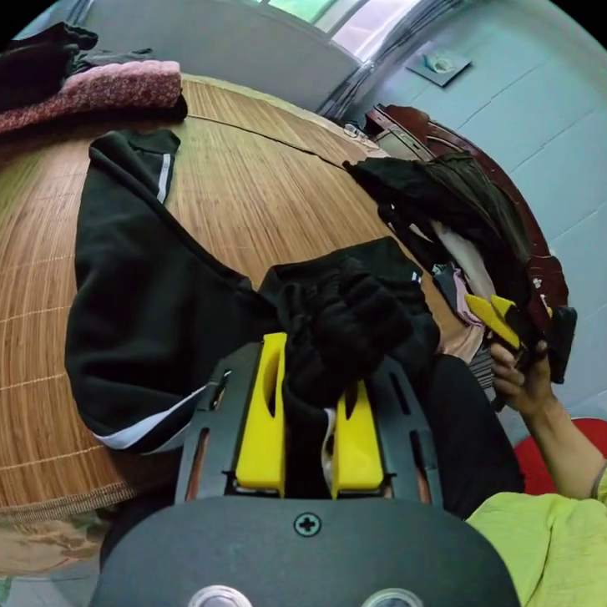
What's farther from the viewpoint: the spot at (386, 433) or the spot at (375, 204)?
A. the spot at (375, 204)
B. the spot at (386, 433)
A
What is the direct line distance between the spot at (375, 204) and the spot at (149, 209)?
A. 118.0 centimeters
B. 83.6 centimeters
C. 59.2 centimeters
B
How much further away from here is the spot at (468, 243) than the spot at (351, 250)?
A. 18.1 centimeters
B. 31.0 centimeters
B
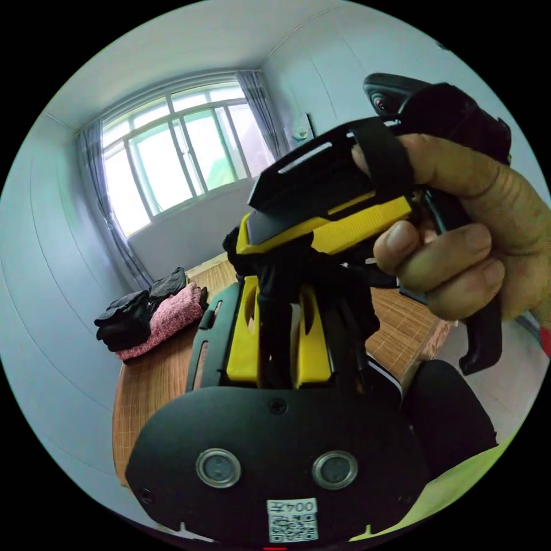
What is the direct line distance between the spot at (174, 191) and the spot at (213, 185)?
A. 59.9 centimeters
B. 42.0 centimeters
A
How much further away from here is the spot at (218, 177) than the spot at (152, 210)?
A. 29.3 centimeters
B. 7.0 centimeters
C. 18.2 centimeters
D. 11.3 centimeters
A
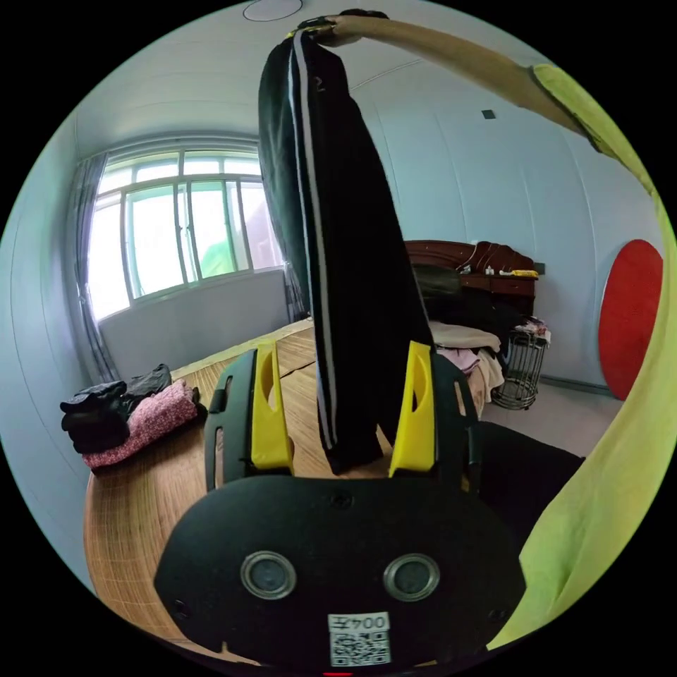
What is the direct line distance between the spot at (204, 242) and the spot at (249, 236)?
A. 41.6 centimeters
B. 107.3 centimeters
C. 66.8 centimeters
D. 172.5 centimeters
C
How much further away from here is the spot at (266, 234) than the spot at (194, 477)?
A. 216.0 centimeters
B. 123.3 centimeters
A
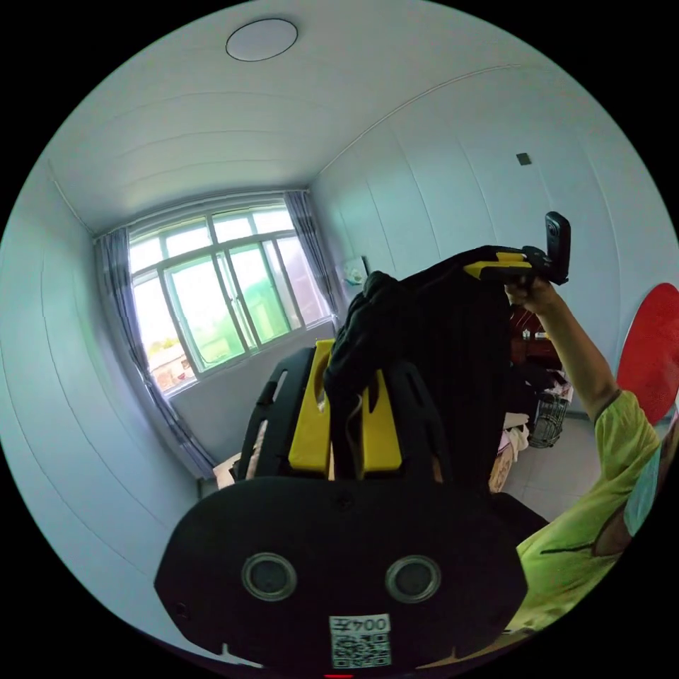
What is the direct line distance between the spot at (304, 411) and the spot at (394, 232)?
A. 515.3 centimeters
B. 253.7 centimeters
B
How much further away from here is the spot at (250, 224) than the spot at (304, 411)?
A. 237.8 centimeters
B. 111.6 centimeters
A
